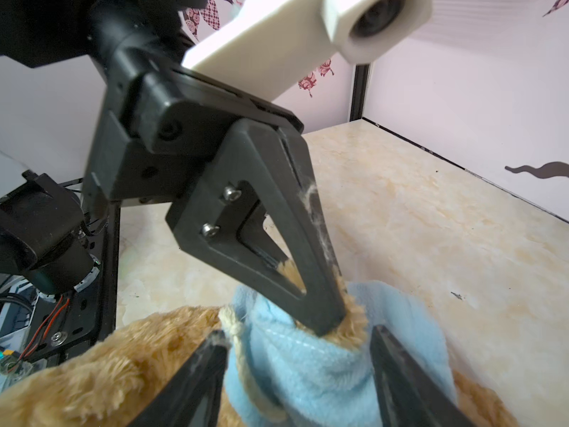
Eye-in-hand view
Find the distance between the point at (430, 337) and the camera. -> About 12 cm.
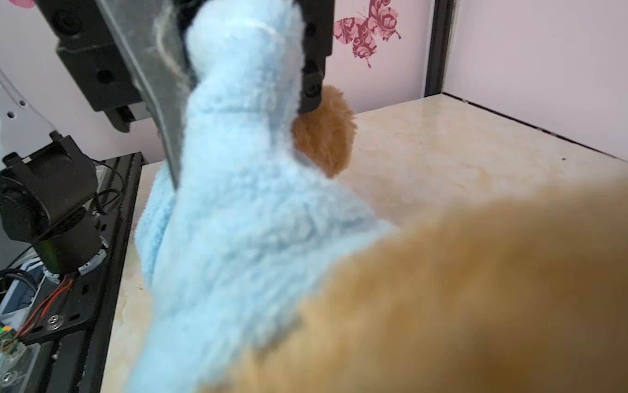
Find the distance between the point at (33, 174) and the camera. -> About 28 cm.
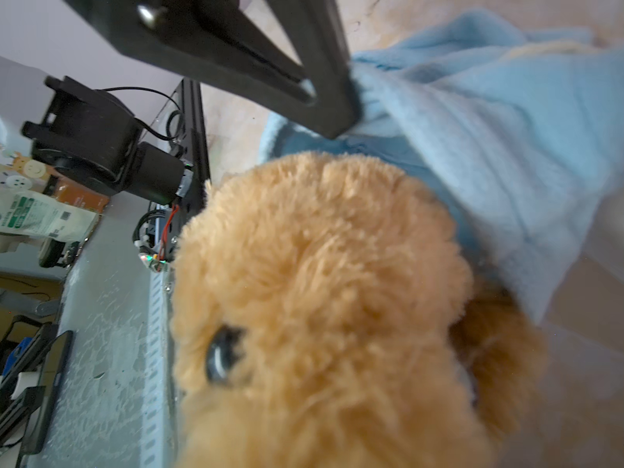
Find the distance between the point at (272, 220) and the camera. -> About 6 cm.
